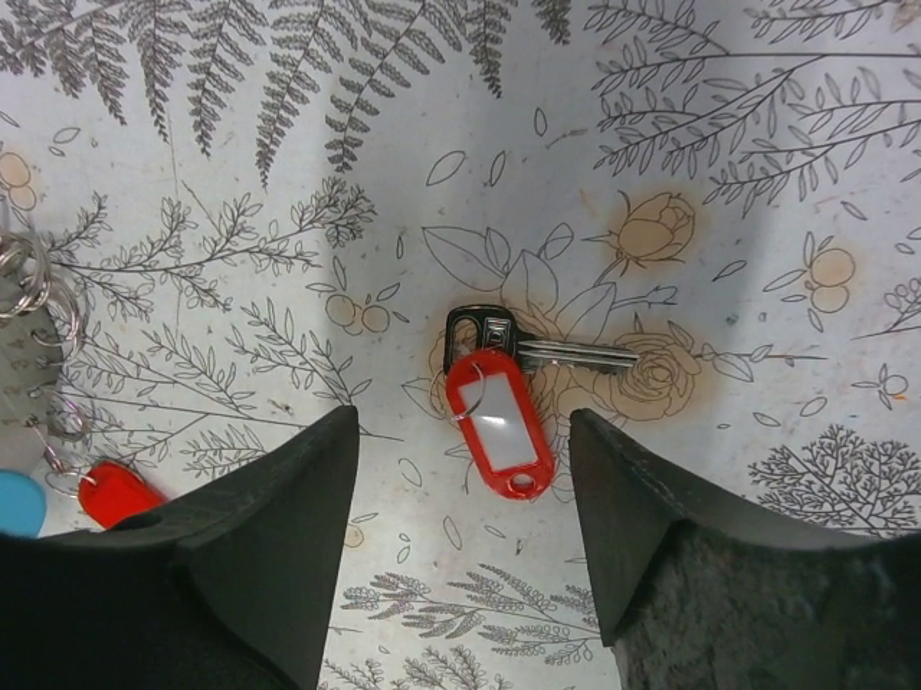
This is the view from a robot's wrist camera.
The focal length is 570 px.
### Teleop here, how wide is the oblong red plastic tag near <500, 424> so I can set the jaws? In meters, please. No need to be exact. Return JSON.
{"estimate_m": 0.02}

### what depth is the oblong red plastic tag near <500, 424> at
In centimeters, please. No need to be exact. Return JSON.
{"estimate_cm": 16}

